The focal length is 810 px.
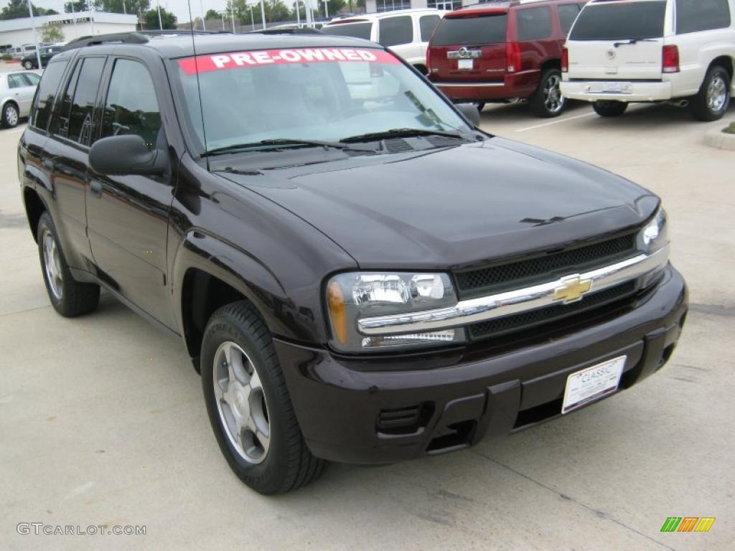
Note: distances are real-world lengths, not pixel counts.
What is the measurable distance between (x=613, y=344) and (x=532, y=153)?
1270mm

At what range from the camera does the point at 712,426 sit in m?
3.62

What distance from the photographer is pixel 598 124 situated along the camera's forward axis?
1266 centimetres

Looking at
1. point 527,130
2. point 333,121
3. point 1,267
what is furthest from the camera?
point 527,130

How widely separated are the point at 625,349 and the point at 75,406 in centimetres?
280

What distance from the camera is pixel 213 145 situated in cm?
363

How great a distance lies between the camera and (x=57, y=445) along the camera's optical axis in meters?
3.80

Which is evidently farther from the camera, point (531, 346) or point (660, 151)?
point (660, 151)

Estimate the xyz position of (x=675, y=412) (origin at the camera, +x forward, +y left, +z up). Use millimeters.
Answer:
(3764, -1438, -641)

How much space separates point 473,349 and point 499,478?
837mm

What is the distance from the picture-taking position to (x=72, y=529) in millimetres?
3129

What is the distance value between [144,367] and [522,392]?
2.69m

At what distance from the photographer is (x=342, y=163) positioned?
3.53 m

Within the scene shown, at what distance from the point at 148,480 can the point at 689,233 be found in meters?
4.90

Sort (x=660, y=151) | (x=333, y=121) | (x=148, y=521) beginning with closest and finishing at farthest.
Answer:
1. (x=148, y=521)
2. (x=333, y=121)
3. (x=660, y=151)

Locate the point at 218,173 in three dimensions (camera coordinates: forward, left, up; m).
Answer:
(3.40, 0.63, 0.43)

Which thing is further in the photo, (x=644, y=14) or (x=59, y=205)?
(x=644, y=14)

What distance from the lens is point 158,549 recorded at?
2973 millimetres

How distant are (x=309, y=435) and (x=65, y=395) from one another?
213 centimetres

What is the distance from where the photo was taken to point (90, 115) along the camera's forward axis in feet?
15.3

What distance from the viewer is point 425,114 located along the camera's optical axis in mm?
4297

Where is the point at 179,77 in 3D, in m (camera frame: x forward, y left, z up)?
(3.82, 0.89, 0.94)

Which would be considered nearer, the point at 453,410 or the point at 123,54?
the point at 453,410
